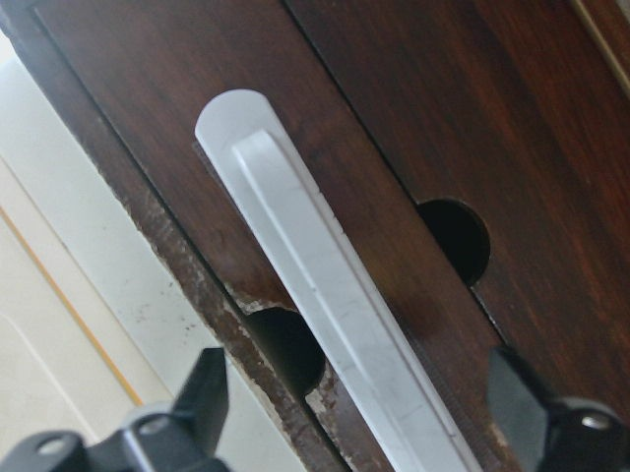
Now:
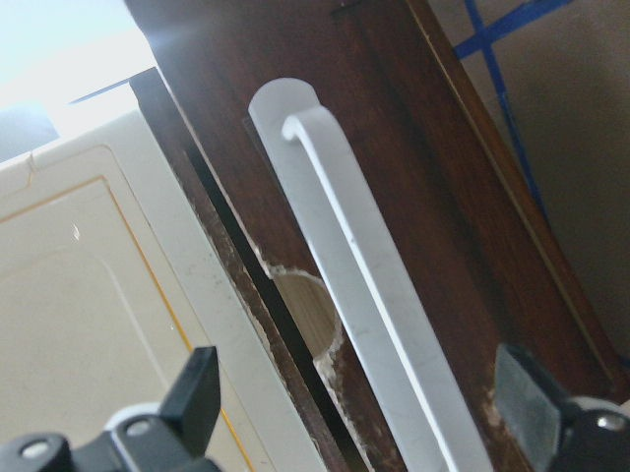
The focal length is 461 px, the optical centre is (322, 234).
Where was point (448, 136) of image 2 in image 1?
[541, 37]
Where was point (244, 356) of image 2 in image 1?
[246, 434]
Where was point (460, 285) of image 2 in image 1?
[576, 287]
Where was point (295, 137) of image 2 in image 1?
moved
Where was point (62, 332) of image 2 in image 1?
out of view
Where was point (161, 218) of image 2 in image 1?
[83, 237]
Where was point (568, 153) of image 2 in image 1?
out of view
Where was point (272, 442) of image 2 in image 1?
out of view
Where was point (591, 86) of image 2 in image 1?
out of view
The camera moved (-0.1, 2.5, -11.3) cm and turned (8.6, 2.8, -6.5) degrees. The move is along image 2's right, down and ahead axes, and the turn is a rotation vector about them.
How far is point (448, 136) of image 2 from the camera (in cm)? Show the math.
Match in image 1: (541, 37)
Lens distortion: small
Corrected for the turn = (541, 37) rotated by (-8.6, -2.8, 6.5) degrees = (520, 140)
Disparity in x = 520 - 448 = 72 px
Pixels from centre = 520 - 322 = 198 px
Depth = (focal length * move right - pixels from centre * move ahead) / disparity = (461 * (-0.1) - 198 * (-11.3)) / 72 = (-46.1 - (-2237.4)) / 72 = 2191.3 / 72 = 30.4 cm
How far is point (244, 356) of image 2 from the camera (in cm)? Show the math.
Match in image 1: (246, 434)
Lens distortion: small
Corrected for the turn = (246, 434) rotated by (-8.6, -2.8, 6.5) degrees = (187, 513)
Disparity in y = 513 - 356 = 157 px
Pixels from centre = 513 - 234 = 279 px
Depth = (focal length * move down - pixels from centre * move ahead) / disparity = (461 * 2.5 - 279 * (-11.3)) / 157 = (1152.5 - (-3152.7)) / 157 = 4305.2 / 157 = 27.4 cm
